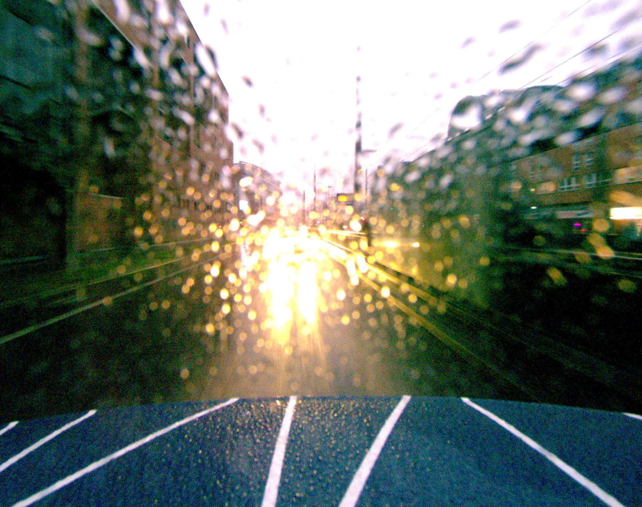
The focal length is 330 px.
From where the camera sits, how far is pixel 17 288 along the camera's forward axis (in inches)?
338

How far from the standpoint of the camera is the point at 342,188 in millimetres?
19109

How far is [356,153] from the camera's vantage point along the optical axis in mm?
15527

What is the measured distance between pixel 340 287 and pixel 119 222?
17.5 m

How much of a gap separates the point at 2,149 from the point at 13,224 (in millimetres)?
3739

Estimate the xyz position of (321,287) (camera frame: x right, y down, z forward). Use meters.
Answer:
(-0.04, 0.89, 9.19)

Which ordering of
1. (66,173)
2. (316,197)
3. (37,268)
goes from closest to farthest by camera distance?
1. (66,173)
2. (37,268)
3. (316,197)

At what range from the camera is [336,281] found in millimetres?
10039

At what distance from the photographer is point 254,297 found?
26.0 feet

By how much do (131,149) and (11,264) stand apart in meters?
12.8

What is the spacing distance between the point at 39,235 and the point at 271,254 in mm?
10714

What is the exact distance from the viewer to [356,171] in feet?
61.8

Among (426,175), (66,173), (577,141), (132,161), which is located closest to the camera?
(577,141)

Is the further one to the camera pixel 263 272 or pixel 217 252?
pixel 217 252

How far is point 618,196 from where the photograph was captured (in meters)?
38.1

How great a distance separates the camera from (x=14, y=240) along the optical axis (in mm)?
12432

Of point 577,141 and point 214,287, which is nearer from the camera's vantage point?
point 577,141

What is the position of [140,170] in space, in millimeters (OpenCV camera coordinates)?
(-12975, -5909, 22612)

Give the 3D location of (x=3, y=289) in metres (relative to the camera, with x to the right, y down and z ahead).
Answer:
(-8.56, 0.97, 8.44)

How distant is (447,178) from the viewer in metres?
6.10

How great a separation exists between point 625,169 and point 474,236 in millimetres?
43674

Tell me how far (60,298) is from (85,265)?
6245mm

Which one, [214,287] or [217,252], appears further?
[217,252]
